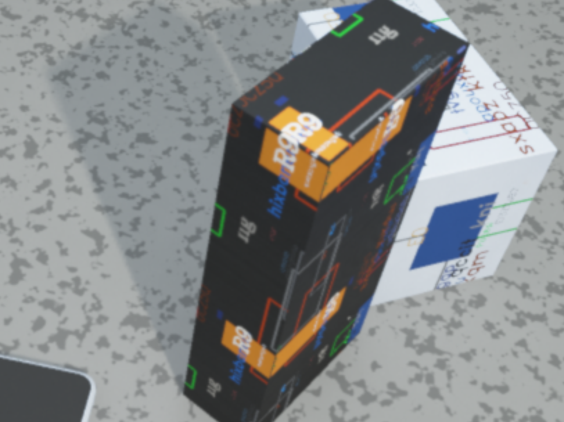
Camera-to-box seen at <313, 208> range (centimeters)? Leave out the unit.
35.1
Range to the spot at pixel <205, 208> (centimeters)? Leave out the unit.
56.6
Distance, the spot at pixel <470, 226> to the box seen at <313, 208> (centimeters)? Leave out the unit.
18.6
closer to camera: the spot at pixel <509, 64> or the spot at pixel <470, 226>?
spot at pixel <470, 226>
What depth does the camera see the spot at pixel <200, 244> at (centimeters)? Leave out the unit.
54.8
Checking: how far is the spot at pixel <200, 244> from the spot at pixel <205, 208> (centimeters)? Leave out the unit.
2.7
